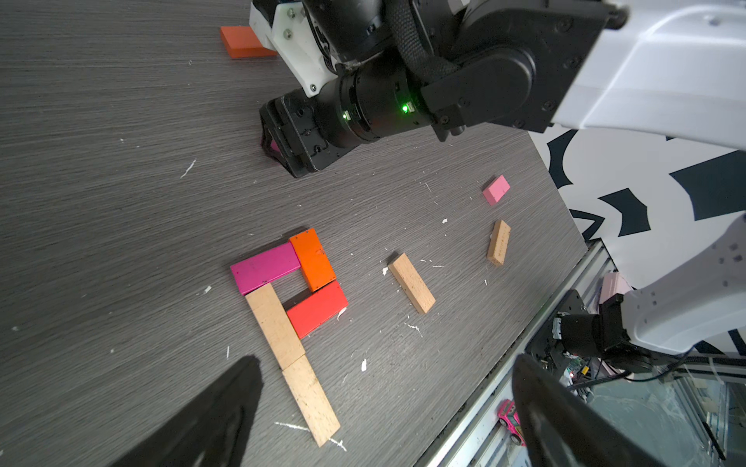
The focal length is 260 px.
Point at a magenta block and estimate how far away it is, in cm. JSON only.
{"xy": [267, 267], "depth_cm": 26.1}
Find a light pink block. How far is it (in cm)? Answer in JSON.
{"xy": [496, 188], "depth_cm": 48.6}
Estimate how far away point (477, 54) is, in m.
0.136
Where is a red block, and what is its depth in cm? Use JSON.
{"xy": [317, 309], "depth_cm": 27.4}
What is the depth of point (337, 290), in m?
0.290
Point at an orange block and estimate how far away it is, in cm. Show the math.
Location: (312, 259)
Opposite edges: (300, 233), (324, 285)
Apparent size = √((324 − 300)² + (285 − 233)²) = 57 px
Physical size ≈ 6.0 cm
Depth = focal length × physical size / apparent size = 260 × 6.0 / 57 = 27.4 cm
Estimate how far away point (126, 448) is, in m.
0.195
